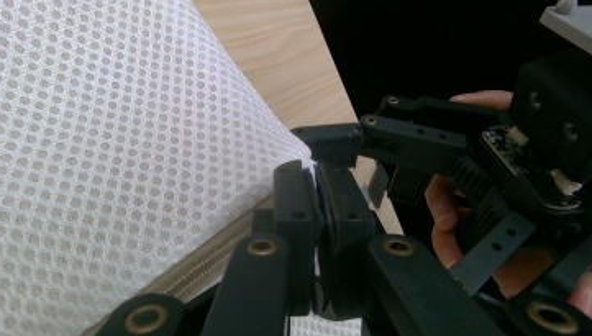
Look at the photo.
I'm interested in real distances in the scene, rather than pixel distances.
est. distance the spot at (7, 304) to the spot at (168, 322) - 57 mm.
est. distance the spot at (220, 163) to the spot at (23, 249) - 56 mm.
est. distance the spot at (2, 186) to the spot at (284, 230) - 71 mm.
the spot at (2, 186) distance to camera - 83 mm.
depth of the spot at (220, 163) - 110 mm.
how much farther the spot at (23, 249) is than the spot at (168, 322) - 29 mm.
